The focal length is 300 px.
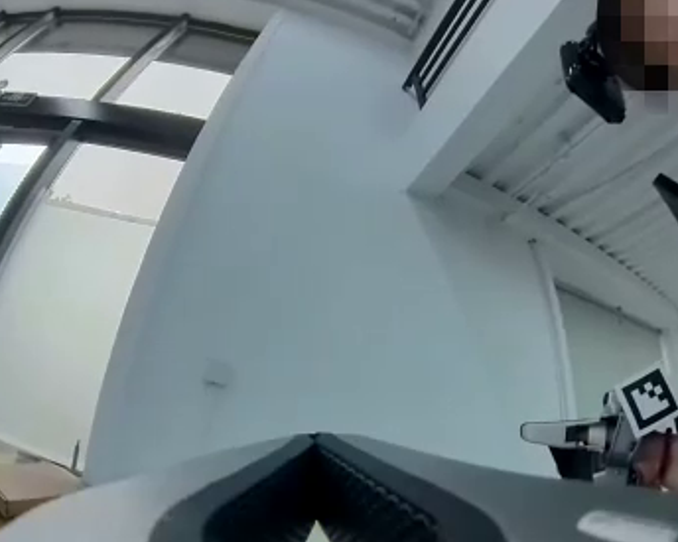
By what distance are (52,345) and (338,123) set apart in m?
1.99

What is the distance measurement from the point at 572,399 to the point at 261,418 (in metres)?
1.96

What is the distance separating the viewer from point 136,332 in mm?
881

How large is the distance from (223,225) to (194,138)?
2.855 feet

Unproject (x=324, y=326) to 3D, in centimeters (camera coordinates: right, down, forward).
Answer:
(-5.7, 22.3, 118.2)

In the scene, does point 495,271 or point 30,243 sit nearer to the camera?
point 30,243

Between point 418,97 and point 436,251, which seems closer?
point 436,251

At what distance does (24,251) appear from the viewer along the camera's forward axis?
106.6 centimetres

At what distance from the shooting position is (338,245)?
1.38 meters

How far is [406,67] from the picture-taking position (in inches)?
104.95

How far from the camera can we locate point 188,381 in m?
0.89

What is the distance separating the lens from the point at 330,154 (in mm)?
1633

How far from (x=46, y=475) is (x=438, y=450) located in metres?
1.44

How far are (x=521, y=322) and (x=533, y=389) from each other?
40.7 cm

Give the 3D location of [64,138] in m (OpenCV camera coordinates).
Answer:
(-1.665, -0.869, 1.325)

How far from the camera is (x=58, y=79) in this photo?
1598mm

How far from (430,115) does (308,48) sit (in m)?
1.32

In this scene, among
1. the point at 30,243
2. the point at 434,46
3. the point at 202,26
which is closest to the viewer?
the point at 30,243

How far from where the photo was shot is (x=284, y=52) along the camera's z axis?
6.594 ft

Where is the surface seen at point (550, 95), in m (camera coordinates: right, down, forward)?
(1.177, -0.969, 1.371)

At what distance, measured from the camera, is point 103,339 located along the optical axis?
108.0cm

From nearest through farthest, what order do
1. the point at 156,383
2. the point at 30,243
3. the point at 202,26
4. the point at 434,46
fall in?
the point at 156,383 < the point at 30,243 < the point at 434,46 < the point at 202,26

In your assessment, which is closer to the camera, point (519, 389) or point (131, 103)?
point (519, 389)
